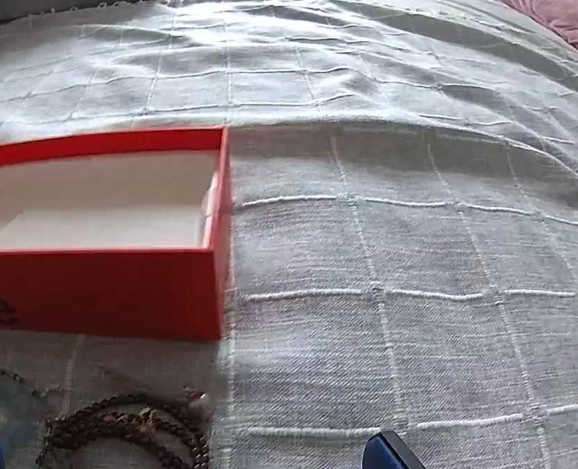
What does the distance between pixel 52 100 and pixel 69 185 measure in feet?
0.772

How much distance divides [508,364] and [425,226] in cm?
9.6

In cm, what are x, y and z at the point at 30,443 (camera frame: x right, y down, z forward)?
(-10.6, 8.6, 14.0)

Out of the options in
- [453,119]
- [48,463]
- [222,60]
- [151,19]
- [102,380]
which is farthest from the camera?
[151,19]

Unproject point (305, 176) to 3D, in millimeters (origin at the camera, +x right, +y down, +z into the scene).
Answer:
(11, -37, 275)

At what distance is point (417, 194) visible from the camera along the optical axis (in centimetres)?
27.4

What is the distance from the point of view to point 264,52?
42.3cm

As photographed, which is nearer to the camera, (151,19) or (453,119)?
(453,119)

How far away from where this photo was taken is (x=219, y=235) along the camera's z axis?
0.580 feet

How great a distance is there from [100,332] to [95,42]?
48.6 centimetres

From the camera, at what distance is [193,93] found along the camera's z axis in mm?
365

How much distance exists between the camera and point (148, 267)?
0.152 m

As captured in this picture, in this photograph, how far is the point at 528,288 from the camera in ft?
0.730

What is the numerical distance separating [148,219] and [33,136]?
20.5 cm

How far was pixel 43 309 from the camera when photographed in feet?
0.548

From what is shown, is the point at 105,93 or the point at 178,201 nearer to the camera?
the point at 178,201

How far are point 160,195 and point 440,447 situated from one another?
0.555 ft

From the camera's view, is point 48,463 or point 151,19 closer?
point 48,463

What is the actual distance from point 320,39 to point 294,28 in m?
0.048

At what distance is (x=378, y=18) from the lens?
61.1cm

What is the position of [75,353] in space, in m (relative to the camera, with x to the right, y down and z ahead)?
(-0.097, 0.053, 0.174)

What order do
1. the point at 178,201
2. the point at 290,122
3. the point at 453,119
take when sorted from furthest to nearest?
the point at 453,119, the point at 290,122, the point at 178,201

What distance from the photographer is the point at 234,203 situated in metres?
0.255
